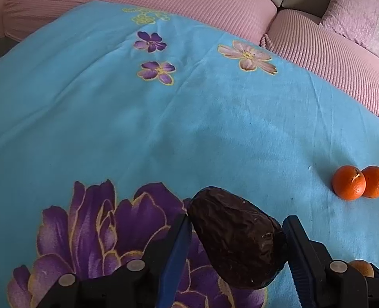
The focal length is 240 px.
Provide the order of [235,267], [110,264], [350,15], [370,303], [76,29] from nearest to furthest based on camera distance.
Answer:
1. [370,303]
2. [235,267]
3. [110,264]
4. [76,29]
5. [350,15]

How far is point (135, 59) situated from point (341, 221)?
27.1 cm

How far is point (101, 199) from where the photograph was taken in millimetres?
153

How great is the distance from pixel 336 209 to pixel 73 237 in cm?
21.8

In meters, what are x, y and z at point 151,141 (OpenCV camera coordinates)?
(-0.031, -0.010, 0.193)

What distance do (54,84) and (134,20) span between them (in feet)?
0.543

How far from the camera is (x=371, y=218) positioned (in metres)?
0.190

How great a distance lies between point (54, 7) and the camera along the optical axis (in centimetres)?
42.6

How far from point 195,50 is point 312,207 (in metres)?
0.229

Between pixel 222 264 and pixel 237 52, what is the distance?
0.965ft

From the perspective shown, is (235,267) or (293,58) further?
(293,58)

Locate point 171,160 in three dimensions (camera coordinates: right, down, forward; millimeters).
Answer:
(-14, 5, 185)

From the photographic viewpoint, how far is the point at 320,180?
0.683 ft

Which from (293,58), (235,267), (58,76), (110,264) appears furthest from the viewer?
(293,58)

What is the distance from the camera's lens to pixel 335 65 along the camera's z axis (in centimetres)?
39.8

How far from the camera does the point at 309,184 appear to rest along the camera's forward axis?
0.203 m

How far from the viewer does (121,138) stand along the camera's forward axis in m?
0.187

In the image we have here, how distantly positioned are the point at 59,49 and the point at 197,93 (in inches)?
6.90

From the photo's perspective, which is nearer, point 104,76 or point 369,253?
point 369,253

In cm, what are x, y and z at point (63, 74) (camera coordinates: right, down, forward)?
(-13.3, -8.0, 21.4)

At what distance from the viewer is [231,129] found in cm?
22.0

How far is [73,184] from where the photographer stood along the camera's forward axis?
0.154 m

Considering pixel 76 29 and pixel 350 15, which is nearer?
pixel 76 29
